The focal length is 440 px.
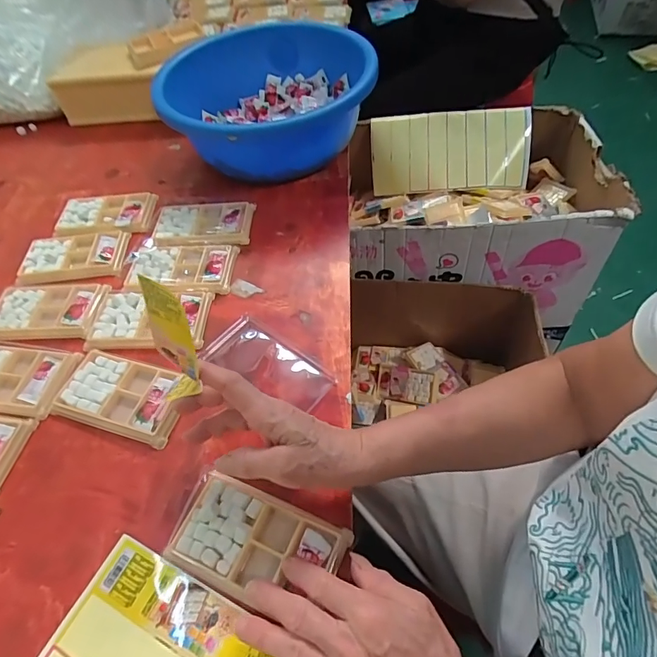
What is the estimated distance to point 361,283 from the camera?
33.51 inches

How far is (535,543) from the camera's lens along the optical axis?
324mm

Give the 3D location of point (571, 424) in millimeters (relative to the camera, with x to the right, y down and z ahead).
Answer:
(196, 78, 353)

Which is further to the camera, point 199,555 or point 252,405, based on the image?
point 199,555

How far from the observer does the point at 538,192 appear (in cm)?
91.8

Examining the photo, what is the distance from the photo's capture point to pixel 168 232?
1.945 ft

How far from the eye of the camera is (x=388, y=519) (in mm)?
536

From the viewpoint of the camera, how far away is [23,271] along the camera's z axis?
1.878ft

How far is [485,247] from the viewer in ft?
2.52

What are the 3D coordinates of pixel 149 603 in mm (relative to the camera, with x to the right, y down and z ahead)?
(-141, 217, 345)

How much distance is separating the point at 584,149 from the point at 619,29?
1911 millimetres

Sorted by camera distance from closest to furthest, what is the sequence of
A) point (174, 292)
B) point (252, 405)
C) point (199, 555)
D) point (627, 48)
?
point (252, 405) < point (199, 555) < point (174, 292) < point (627, 48)

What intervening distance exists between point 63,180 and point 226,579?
66.0cm

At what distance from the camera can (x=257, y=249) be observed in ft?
1.90

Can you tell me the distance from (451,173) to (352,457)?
91.7 cm

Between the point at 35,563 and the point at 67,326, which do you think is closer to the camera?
the point at 35,563

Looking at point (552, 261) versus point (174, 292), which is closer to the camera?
point (174, 292)

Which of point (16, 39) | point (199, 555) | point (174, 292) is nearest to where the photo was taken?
point (199, 555)

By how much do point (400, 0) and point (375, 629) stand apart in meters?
1.93

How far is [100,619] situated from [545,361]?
1.355ft

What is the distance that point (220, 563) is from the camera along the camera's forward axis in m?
0.35

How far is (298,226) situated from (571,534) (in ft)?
1.50

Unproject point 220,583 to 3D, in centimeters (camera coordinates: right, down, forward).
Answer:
(-8.5, 20.0, 34.3)
